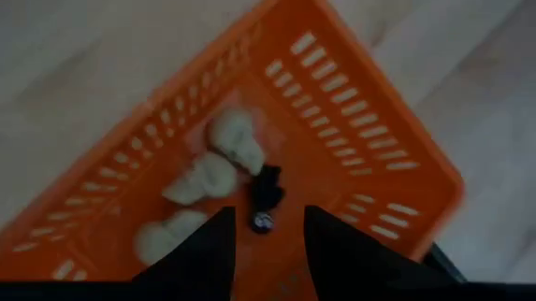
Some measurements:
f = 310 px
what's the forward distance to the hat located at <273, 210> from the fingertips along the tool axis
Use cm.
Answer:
This photo doesn't show any hat.
